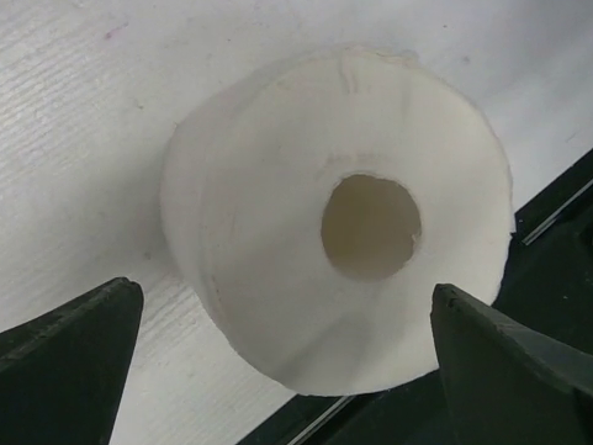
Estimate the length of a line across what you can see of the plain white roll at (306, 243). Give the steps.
True span ~ 10.8 cm
Endpoints: (206, 310), (488, 125)
Apparent span = sqrt((488 - 206)**2 + (310 - 125)**2) = 337 px
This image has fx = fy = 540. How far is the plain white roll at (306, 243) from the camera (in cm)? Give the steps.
Depth = focal length * true span / apparent span = 540 * 10.8 / 337 = 17.3 cm
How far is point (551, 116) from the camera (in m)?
0.313
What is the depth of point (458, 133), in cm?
17.2
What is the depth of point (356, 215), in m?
0.173
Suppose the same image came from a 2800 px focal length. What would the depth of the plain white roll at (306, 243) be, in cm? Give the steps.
Depth = focal length * true span / apparent span = 2800 * 10.8 / 337 = 89.7 cm
